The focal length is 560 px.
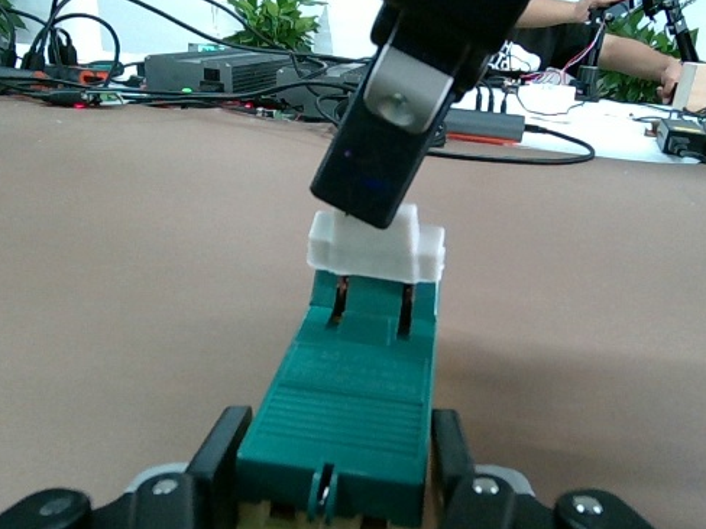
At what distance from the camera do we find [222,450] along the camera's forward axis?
0.14 metres

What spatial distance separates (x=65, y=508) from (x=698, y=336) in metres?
0.26

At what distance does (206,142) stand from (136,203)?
0.18 meters

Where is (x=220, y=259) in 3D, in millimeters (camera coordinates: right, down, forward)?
(-69, -3, 299)

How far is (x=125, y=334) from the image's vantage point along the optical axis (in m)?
0.23

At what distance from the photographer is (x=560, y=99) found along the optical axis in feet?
3.13

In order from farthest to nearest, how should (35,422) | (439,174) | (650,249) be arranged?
(439,174) > (650,249) > (35,422)

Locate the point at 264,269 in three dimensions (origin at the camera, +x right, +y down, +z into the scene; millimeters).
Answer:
(-45, 2, 291)

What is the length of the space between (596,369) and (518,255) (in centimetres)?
11.4

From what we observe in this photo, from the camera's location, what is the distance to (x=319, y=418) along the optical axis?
142 millimetres

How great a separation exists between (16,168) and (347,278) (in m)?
0.35

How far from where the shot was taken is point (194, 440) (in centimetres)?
17.7

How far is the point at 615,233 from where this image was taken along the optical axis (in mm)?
368

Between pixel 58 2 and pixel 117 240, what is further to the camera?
pixel 58 2

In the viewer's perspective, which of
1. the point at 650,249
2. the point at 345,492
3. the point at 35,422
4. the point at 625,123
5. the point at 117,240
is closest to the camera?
the point at 345,492

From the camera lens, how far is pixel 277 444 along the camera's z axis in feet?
0.44

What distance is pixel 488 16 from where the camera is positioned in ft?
0.44

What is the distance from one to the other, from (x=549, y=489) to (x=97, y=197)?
1.081 ft

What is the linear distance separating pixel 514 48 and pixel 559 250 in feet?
5.10

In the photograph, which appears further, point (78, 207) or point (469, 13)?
point (78, 207)

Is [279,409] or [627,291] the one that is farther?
[627,291]

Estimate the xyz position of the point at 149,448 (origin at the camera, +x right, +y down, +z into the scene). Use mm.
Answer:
(-61, 55, 173)

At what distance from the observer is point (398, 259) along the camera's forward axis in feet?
0.59
